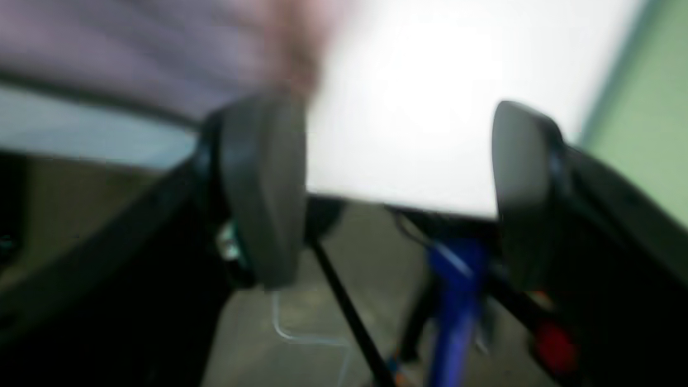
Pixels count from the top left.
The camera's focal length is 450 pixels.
Operator: distance from camera to the spot at pixel <103, 116>? Measure in centimeters.
Robot: 13.8 cm
Operator: How far is the spot at pixel <623, 245> from me, looking through this camera? Measure in centimeters.
Robot: 6.4 cm
Operator: Is it more than 11 cm from the camera to the spot at pixel <163, 125>?
Robot: yes
Operator: Given 30 cm, is the spot at pixel <142, 55> nearer the camera than that?
Robot: yes
Operator: Give me the depth of the spot at pixel <586, 217>. Measure in centimeters.
Robot: 7.2 cm
